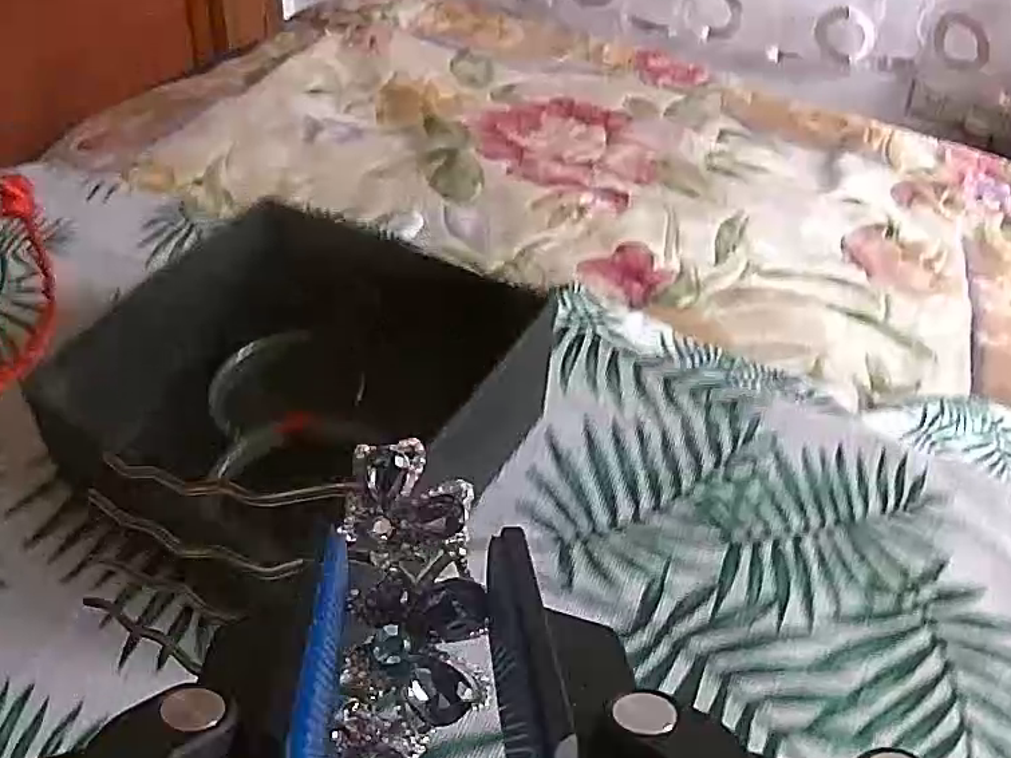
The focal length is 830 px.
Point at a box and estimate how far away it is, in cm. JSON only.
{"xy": [431, 350], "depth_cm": 29.5}
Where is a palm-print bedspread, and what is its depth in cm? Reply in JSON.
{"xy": [923, 573], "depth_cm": 23.6}
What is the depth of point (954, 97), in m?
1.575
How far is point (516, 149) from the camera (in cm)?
103.7
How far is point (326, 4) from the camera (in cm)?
136.0
